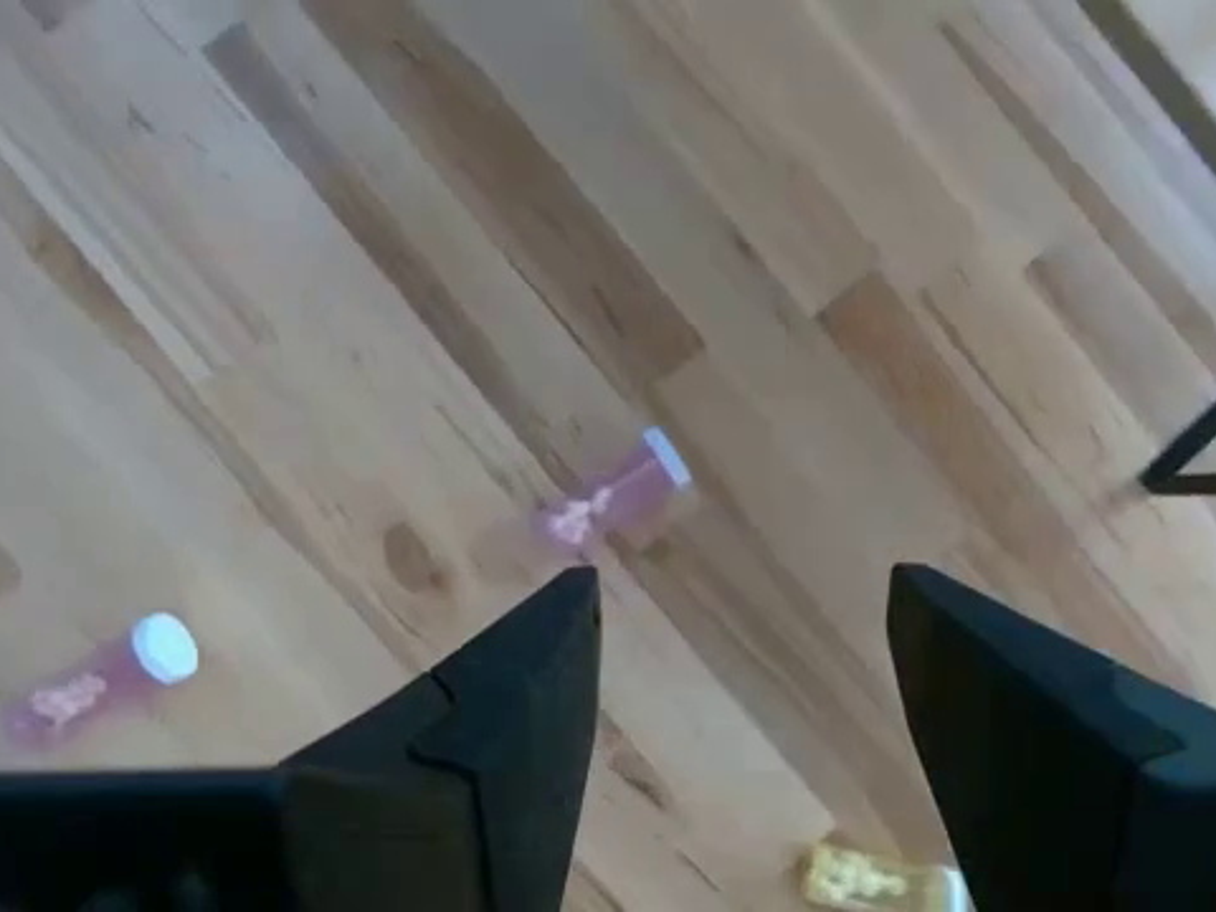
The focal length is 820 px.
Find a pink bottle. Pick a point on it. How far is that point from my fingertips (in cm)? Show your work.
Where the fingertips would meet: at (759, 597), depth ≈ 10.9 cm
Pink bottle: at (143, 662), depth ≈ 30.7 cm
Ahead = object depth - fingertip depth = 30.7 - 10.9 = 19.8 cm
Right of the fingertips ≈ -21.4 cm
Down from the fingertips ≈ 5.9 cm
Straight-line distance = √(ahead² + right² + down²) = √(19.8² + (-21.4)² + 5.9²) = 29.7 cm
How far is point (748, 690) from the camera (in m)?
0.346
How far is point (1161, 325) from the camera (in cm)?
38.2
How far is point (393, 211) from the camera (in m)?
0.340
